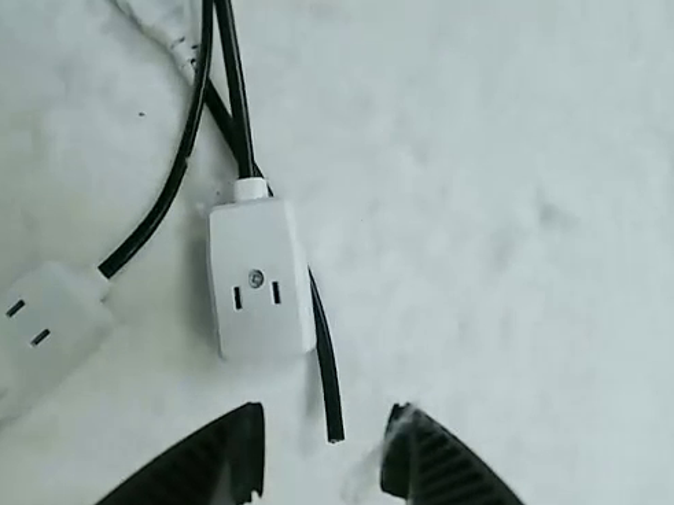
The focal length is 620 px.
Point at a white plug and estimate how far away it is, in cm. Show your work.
Location: (260, 280)
Edges: (247, 180), (269, 357)
Size in pixels = √((269 − 247)² + (357 − 180)²) = 178 px
Real size ≈ 5.4 cm
Distance = focal length × real size / size in pixels = 620 × 5.4 / 178 = 18.8 cm
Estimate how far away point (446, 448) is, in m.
0.116
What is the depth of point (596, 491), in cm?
20.4
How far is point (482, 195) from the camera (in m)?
0.207
